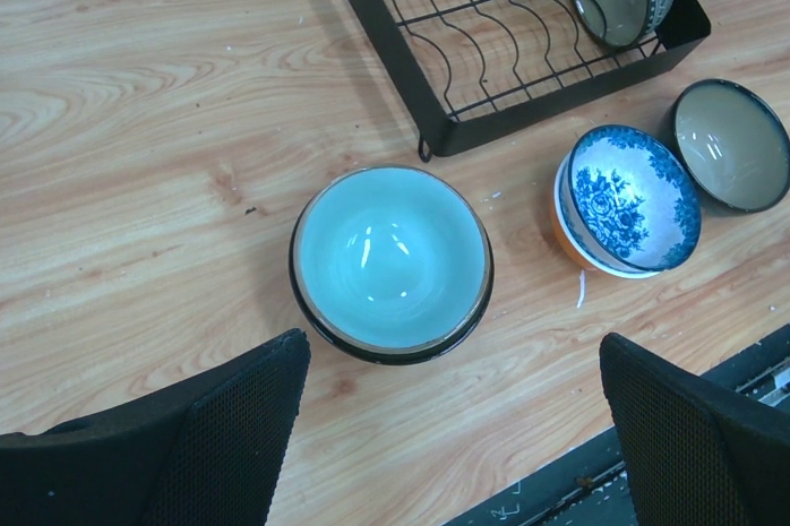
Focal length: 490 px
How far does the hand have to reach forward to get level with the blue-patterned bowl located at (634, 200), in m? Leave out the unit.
0.234
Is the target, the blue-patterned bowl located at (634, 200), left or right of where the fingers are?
right
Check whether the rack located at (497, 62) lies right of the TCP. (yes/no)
yes
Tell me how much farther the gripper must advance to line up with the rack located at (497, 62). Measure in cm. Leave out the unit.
35.6
